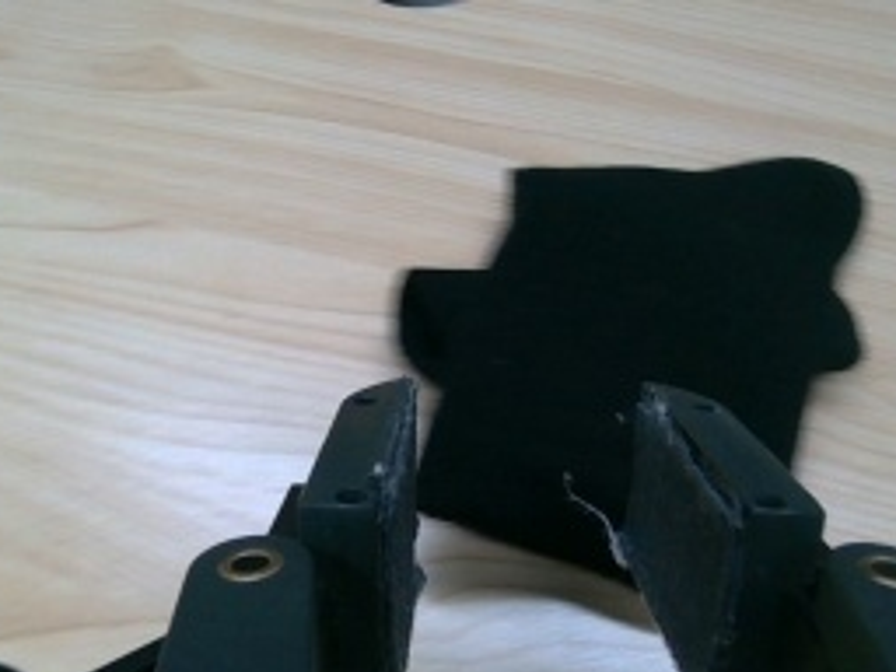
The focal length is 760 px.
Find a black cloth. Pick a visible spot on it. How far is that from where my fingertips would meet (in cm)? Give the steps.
Where the fingertips would meet: pixel (524, 464), depth: about 11.2 cm
Black cloth: pixel (659, 281), depth: about 18.6 cm
Ahead = object depth - fingertip depth = 18.6 - 11.2 = 7.4 cm
Right of the fingertips: about 3.9 cm
Down from the fingertips: about -4.0 cm
Straight-line distance = sqrt(ahead^2 + right^2 + down^2) = sqrt(7.4^2 + 3.9^2 + (-4.0)^2) = 9.3 cm
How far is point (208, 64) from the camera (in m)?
0.246
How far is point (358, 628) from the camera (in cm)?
7.6
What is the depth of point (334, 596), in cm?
7.5
